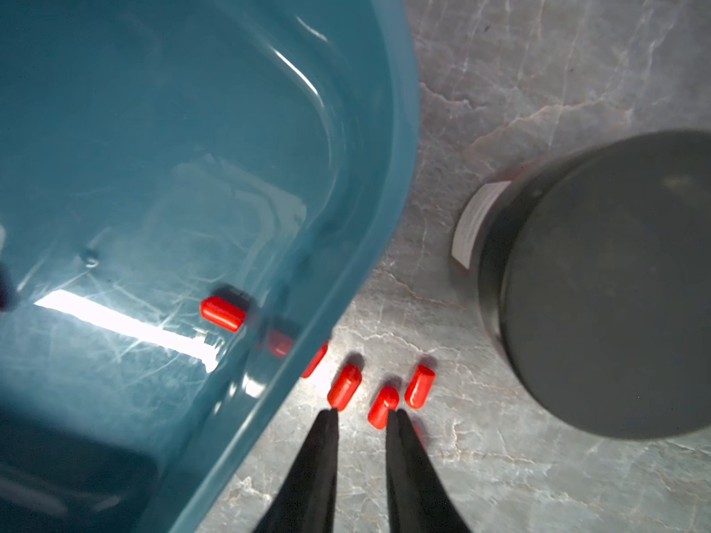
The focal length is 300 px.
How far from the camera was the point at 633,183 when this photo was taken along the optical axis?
62 millimetres

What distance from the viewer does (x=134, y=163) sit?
0.12 meters

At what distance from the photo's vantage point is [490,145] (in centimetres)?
11.7

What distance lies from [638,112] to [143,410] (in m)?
0.24

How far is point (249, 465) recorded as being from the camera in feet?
0.52

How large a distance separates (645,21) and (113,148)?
0.669 ft

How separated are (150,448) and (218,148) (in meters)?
0.14

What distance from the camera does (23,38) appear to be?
4.38 inches

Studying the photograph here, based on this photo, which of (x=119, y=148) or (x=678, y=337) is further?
(x=119, y=148)

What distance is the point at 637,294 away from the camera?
67mm

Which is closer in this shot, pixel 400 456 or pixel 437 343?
pixel 400 456

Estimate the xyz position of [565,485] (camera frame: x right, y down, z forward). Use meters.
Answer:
(0.100, 0.098, 0.144)

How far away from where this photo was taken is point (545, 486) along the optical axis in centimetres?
14.5

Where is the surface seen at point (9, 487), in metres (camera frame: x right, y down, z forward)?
(-0.162, 0.096, 0.145)

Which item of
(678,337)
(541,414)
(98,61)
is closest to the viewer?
(678,337)

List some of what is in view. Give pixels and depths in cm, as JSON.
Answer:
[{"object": "black round canister", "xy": [640, 286], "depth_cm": 6.6}]

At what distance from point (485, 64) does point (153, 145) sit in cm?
13.2

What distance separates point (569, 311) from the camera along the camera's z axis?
69 mm
